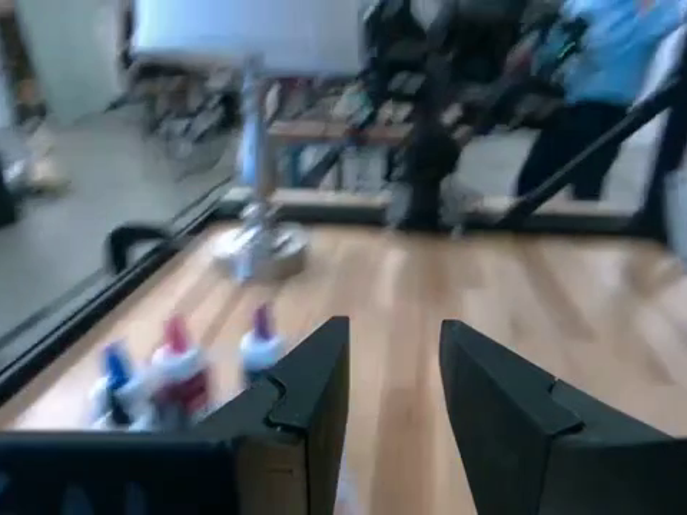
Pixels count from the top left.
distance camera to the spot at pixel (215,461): 3.5 centimeters
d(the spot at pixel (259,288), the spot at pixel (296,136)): 167.8 centimeters
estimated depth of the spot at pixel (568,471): 5.5 centimeters
